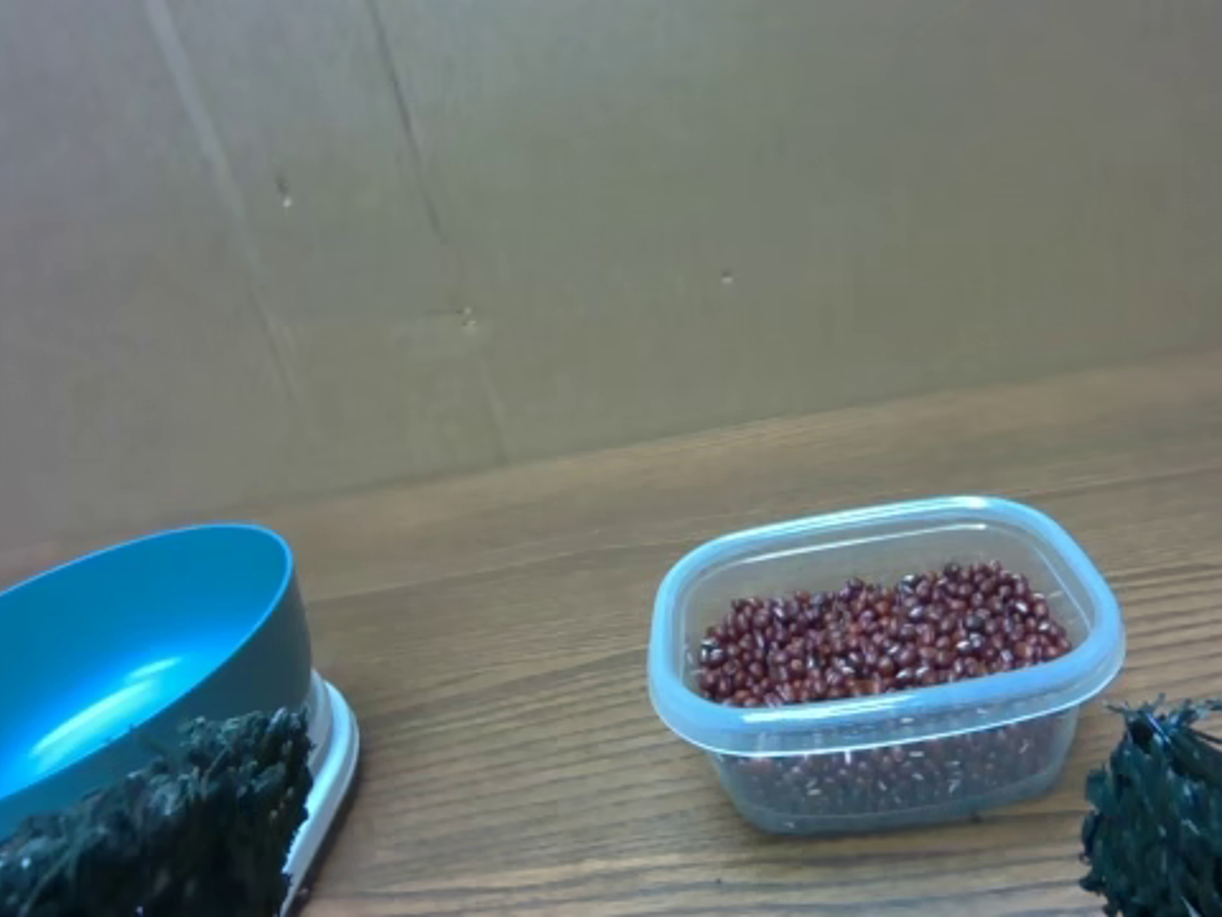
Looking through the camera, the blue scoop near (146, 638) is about 0.382 m away.
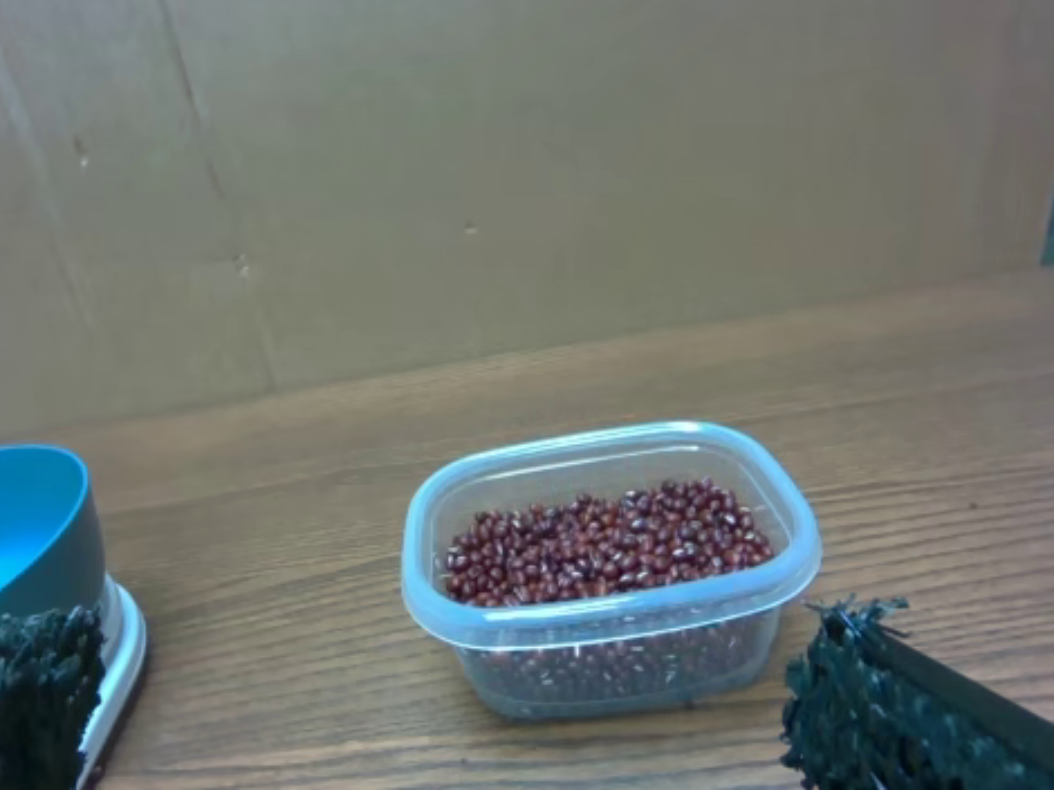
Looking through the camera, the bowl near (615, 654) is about 0.265 m away.
